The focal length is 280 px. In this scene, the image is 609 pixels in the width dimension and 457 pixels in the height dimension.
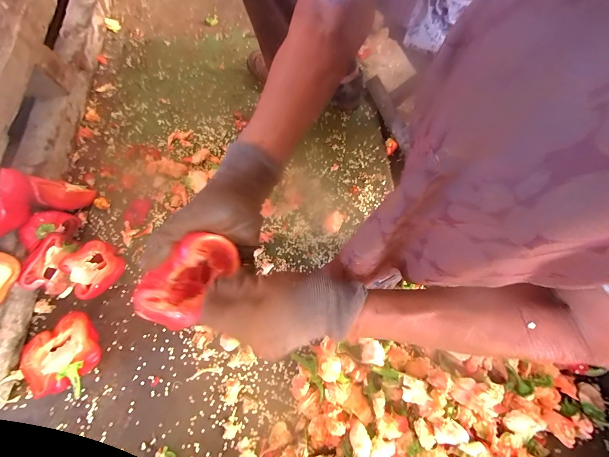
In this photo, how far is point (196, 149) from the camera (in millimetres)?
556

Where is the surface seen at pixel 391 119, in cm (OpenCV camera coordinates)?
(16.8, -20.9, 54.8)

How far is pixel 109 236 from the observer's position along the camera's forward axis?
49.3cm

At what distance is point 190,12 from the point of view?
0.706 metres

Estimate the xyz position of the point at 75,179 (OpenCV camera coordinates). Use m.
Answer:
(-0.447, -0.095, 0.556)

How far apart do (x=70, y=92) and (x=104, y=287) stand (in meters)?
0.403

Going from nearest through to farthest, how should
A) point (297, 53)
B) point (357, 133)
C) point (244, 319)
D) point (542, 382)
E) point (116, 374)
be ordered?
1. point (244, 319)
2. point (297, 53)
3. point (542, 382)
4. point (116, 374)
5. point (357, 133)

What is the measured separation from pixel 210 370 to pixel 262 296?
265mm

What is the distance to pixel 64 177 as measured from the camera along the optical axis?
53.7 centimetres

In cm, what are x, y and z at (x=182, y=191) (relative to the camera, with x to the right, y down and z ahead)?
(-22.1, -6.7, 51.6)

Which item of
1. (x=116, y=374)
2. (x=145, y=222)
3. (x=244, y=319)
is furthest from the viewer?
(x=145, y=222)

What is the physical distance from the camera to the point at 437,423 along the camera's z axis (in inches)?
13.85

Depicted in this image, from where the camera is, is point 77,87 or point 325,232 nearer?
point 325,232

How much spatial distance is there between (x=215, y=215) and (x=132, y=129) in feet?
1.419

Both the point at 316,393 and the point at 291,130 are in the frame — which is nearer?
the point at 291,130

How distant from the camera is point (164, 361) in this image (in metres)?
0.432

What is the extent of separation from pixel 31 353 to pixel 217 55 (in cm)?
64.8

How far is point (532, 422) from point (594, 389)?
5.62 inches

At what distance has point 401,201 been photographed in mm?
134

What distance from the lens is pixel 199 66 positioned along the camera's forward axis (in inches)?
24.62

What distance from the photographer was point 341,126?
56.9cm

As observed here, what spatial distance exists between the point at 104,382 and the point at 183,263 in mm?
308

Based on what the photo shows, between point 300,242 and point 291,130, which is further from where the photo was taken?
point 300,242
